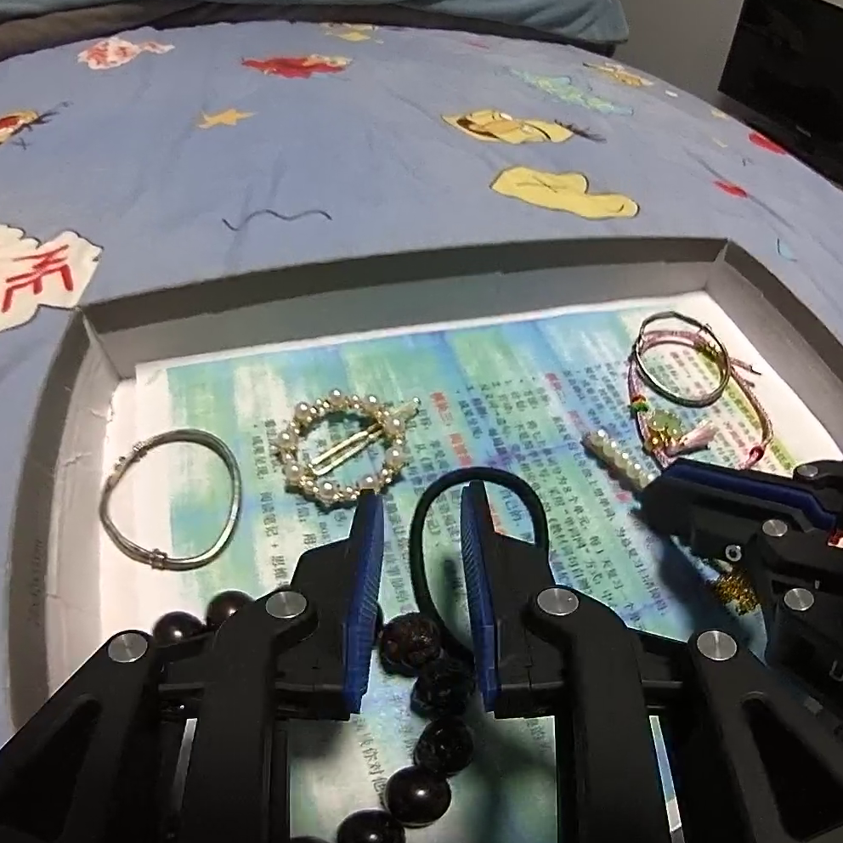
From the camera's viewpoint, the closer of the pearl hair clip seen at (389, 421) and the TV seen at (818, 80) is the pearl hair clip.
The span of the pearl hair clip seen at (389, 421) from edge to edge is 4.2 centimeters.
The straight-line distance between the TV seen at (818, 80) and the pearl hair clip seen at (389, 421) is 162.0 centimeters.
